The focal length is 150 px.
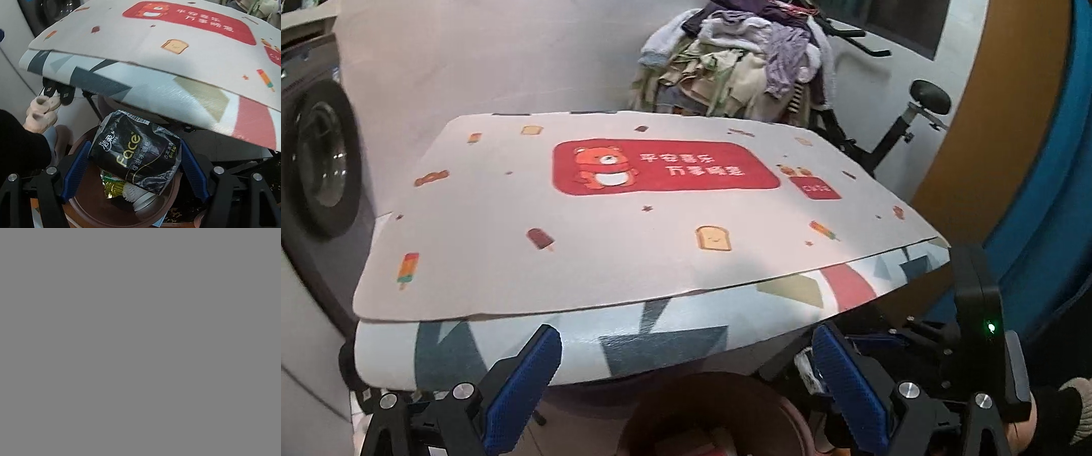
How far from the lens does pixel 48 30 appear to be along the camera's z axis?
0.352 metres

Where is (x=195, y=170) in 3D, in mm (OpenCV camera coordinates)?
(34, 35, 80)

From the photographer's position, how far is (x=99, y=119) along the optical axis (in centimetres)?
66.9

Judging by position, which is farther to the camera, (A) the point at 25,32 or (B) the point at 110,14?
(A) the point at 25,32

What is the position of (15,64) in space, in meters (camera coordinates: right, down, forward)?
(-0.769, -0.292, 0.614)

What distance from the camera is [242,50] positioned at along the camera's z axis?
0.232 meters

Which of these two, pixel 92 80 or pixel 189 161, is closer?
pixel 189 161

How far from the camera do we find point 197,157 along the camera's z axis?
0.293ft

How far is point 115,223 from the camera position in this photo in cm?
24.2

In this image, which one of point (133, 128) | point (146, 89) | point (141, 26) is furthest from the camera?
point (141, 26)

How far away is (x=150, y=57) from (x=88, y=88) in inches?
4.42

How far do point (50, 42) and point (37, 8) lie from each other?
70.7 cm

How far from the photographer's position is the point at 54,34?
12.98 inches

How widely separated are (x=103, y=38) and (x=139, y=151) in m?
0.266

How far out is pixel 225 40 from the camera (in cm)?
25.2

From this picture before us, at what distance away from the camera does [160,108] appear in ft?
0.631

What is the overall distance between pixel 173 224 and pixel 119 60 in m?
0.626

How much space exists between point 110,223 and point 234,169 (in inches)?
24.62

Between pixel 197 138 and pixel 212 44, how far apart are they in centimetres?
52.5

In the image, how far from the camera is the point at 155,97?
0.642ft

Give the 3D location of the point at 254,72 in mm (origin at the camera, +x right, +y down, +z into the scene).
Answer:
(208, -70, 198)

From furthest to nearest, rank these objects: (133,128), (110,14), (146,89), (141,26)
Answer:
(110,14), (141,26), (146,89), (133,128)

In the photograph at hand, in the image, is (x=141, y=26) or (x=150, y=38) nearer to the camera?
(x=150, y=38)
